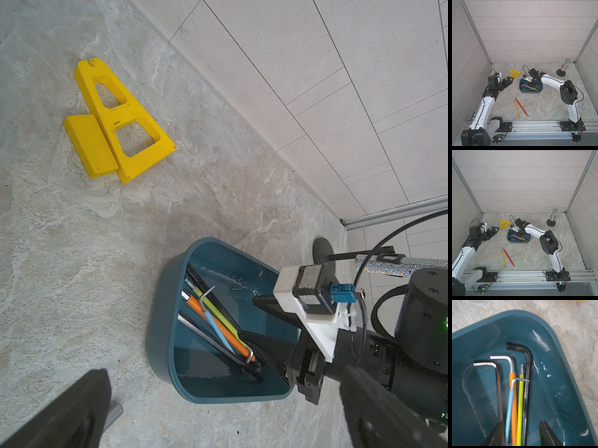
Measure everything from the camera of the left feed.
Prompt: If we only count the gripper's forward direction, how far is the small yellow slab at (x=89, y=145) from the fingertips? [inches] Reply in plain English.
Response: In the gripper's forward direction, the gap from the tips to the small yellow slab at (x=89, y=145) measures 8.4 inches.

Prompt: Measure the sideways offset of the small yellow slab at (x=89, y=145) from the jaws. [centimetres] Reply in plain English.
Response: Seen from the wrist camera, the small yellow slab at (x=89, y=145) is offset from the fingertips by 14.5 centimetres to the left.

